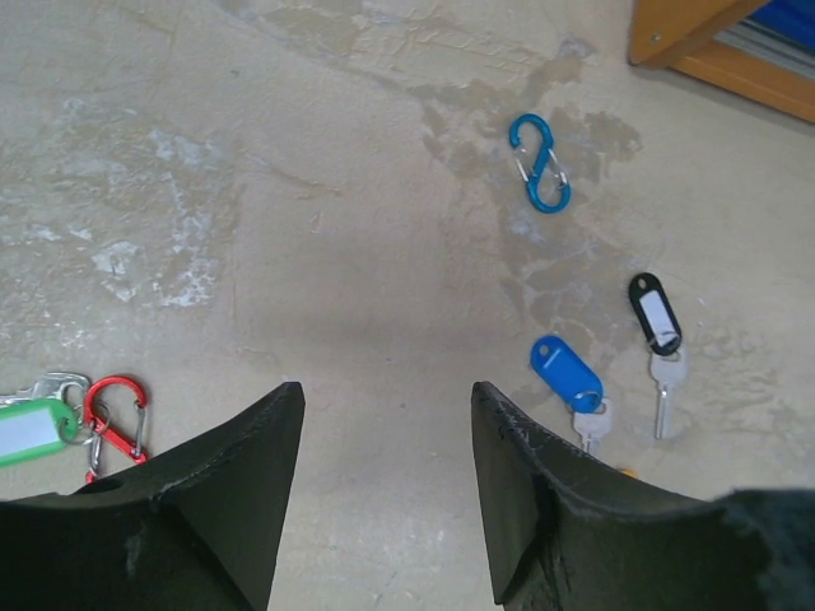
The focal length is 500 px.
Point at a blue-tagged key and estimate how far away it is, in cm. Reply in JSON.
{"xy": [553, 359], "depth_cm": 25.4}
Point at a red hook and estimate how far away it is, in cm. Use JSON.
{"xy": [125, 446], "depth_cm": 19.8}
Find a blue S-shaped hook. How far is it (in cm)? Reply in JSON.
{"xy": [532, 177], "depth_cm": 25.1}
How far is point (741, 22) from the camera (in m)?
0.285
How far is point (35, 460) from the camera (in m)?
0.194
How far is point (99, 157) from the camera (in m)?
0.201
